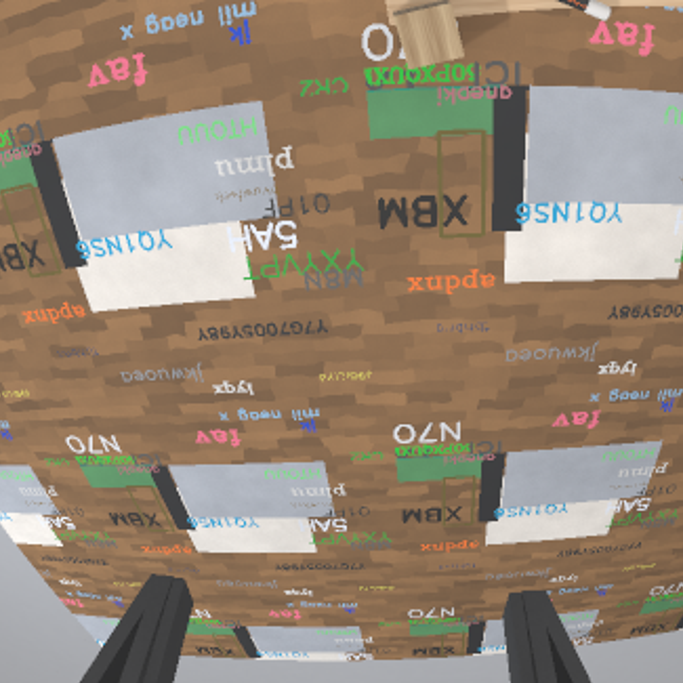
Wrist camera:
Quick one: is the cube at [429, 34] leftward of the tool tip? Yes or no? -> no
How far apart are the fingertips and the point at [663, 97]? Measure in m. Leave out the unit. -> 0.314
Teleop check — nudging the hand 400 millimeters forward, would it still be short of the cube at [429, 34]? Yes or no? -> no
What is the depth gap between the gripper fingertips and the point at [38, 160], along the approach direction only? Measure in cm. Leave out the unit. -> 26.3
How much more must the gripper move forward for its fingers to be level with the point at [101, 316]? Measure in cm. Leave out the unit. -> 27.1
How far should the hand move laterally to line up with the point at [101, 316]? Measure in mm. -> left: 192
